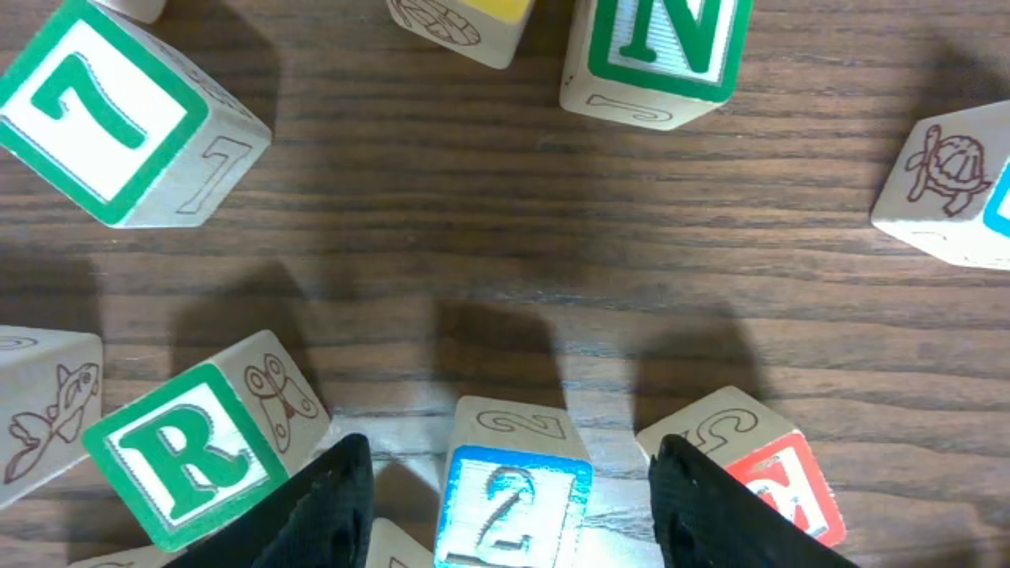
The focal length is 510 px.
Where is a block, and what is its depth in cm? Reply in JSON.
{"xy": [521, 467], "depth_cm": 10.4}
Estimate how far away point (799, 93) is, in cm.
13.0
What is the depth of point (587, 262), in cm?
13.1
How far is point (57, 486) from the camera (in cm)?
12.7
